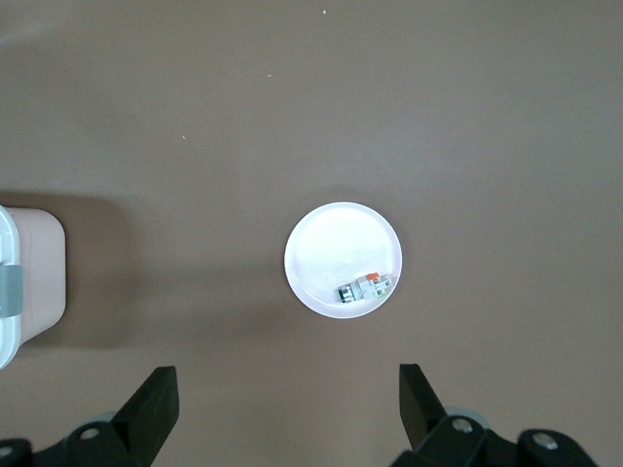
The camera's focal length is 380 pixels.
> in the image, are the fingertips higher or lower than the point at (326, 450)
In the image, the fingertips appear higher than the point at (326, 450).
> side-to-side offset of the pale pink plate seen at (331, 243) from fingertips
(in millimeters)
43 mm to the right, roughly.
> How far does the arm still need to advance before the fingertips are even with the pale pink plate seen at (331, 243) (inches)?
Approx. 17.4 in.
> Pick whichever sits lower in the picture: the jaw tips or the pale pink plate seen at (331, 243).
The jaw tips are lower in the picture.
